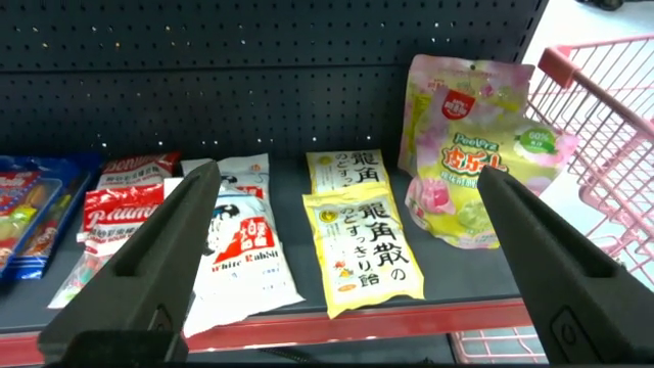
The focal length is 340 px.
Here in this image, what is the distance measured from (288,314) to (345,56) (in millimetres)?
304

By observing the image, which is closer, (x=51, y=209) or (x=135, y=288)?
(x=135, y=288)

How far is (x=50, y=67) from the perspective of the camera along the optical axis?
0.397 metres

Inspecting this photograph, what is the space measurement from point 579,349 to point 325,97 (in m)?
0.409

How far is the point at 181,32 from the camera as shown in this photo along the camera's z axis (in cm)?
37.8

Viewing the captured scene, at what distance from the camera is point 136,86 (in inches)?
16.47

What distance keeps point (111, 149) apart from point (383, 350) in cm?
56.8

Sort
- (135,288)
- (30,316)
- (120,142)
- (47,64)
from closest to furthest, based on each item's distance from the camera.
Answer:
(135,288) < (30,316) < (47,64) < (120,142)

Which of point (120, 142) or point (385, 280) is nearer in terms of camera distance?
point (385, 280)

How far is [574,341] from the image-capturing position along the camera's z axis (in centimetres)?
7.8

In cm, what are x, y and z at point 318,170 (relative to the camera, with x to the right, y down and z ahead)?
(-1.3, -2.6, 47.3)

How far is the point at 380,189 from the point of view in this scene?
44.8 centimetres

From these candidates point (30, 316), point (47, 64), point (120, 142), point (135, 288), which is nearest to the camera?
point (135, 288)

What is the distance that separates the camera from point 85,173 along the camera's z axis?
46.6 cm

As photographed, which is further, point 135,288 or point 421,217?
point 421,217

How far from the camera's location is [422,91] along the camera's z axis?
40.8cm

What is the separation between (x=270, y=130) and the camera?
478mm

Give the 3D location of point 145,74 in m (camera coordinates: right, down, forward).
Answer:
(-0.222, -0.141, 0.408)

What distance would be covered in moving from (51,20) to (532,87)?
55.7 centimetres

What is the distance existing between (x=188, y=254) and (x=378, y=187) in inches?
14.48

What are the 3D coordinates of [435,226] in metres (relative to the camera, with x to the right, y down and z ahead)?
(0.132, 0.046, 0.410)

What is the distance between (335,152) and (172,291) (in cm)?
41.9

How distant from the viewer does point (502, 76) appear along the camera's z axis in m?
0.395
